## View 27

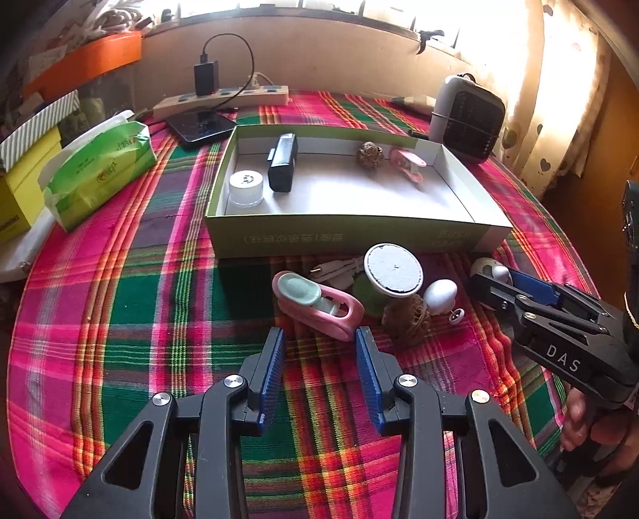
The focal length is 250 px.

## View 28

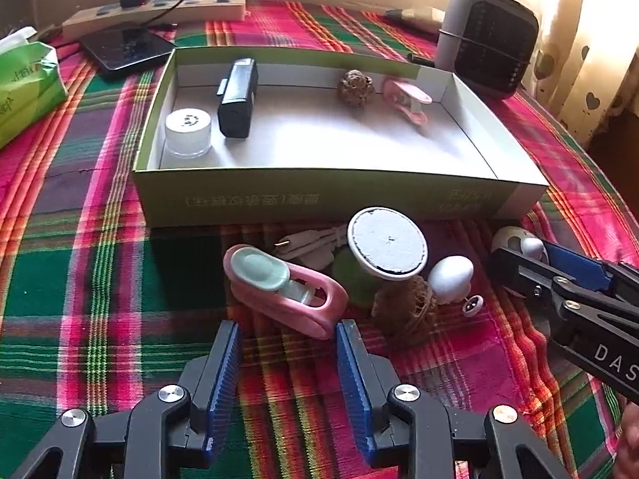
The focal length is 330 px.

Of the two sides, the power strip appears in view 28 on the left.
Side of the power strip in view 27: left.
